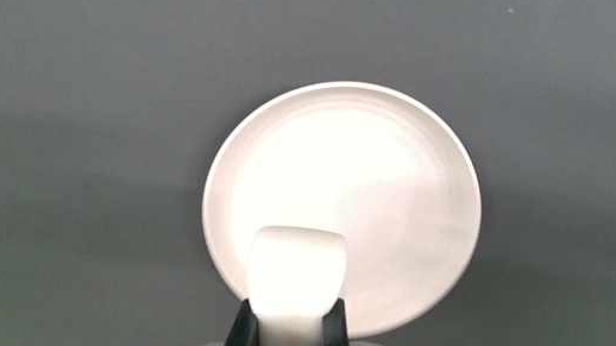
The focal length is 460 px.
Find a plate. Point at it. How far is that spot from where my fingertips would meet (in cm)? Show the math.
Where the fingertips would meet: pixel (294, 345), depth ≈ 16.4 cm
Plate: pixel (352, 159), depth ≈ 33.6 cm
Forward = object depth - fingertip depth = 33.6 - 16.4 = 17.2 cm
Right of the fingertips ≈ 3.1 cm
Down from the fingertips ≈ -7.1 cm
Total distance = sqrt(forward^2 + right^2 + down^2) = sqrt(17.2^2 + 3.1^2 + (-7.1)^2) = 18.9 cm
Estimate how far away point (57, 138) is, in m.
0.34
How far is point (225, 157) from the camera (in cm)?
31.8
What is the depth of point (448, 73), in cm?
32.0
